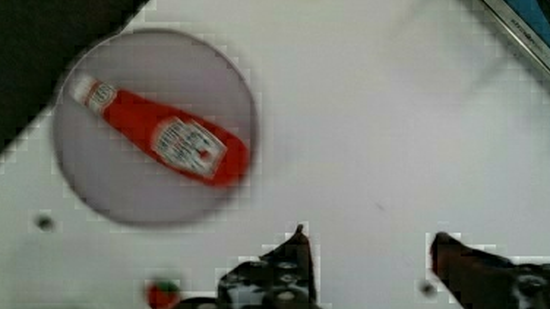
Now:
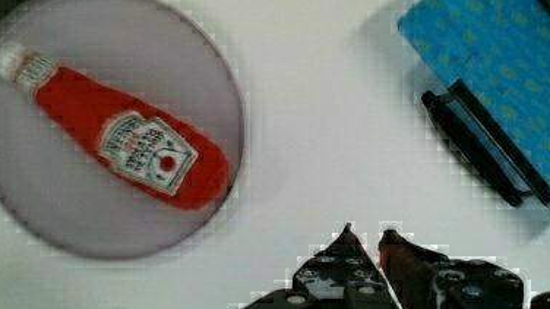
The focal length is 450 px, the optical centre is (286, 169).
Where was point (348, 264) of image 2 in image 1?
on the gripper
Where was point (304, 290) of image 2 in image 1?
on the gripper
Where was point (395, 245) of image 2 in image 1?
on the gripper
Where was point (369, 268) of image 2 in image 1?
on the gripper
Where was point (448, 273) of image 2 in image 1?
on the gripper
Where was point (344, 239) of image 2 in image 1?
on the gripper
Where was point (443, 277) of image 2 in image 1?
on the gripper
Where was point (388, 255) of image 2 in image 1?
on the gripper
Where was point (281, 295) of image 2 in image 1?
on the gripper
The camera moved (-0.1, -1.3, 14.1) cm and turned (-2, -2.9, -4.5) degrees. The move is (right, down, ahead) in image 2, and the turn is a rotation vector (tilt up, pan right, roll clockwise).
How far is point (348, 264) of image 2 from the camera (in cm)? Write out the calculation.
Same point in image 1: it moves with the camera, so can't triangulate
Depth ~ 13.2 cm
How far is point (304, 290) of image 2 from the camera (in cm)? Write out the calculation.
Same point in image 1: it moves with the camera, so can't triangulate
Depth ~ 11.3 cm
